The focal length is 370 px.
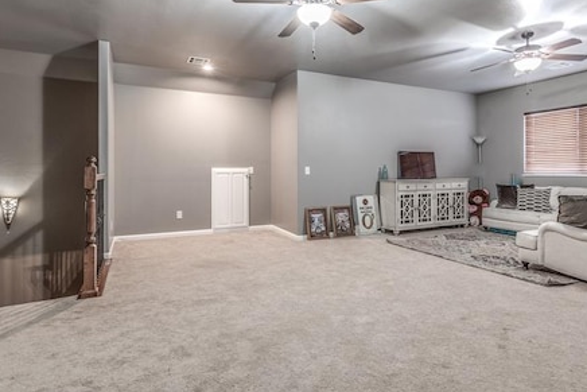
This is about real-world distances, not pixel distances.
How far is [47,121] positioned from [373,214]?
4.96 m

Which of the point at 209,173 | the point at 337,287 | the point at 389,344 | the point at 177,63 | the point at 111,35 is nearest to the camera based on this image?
the point at 389,344

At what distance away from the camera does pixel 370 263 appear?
167 inches

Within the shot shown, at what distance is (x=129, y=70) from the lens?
5286mm

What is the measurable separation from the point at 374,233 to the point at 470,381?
4155mm

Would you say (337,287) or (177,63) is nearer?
(337,287)

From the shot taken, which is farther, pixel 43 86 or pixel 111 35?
pixel 43 86

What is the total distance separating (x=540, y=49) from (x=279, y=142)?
3797 mm

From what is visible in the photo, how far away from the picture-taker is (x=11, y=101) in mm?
5059

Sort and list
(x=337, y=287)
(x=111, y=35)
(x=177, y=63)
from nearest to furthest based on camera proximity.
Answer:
(x=337, y=287), (x=111, y=35), (x=177, y=63)

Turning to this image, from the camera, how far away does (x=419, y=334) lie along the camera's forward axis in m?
2.45

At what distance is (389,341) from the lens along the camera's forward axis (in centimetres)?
236

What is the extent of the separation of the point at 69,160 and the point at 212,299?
11.7 feet

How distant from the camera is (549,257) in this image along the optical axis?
12.0 feet

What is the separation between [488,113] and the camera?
6.93m

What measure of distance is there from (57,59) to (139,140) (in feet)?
4.78

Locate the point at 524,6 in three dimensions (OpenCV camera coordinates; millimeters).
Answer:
(2129, -1749, 3177)

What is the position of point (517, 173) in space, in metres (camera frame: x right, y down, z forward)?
(4.05, -0.42, 6.45)

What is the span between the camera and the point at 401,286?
3425 mm

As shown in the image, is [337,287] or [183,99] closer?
[337,287]

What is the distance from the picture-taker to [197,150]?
5.99 metres

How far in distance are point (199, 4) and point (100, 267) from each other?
291 cm

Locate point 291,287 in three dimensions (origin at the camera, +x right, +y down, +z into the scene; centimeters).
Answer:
(-1, 82, 345)
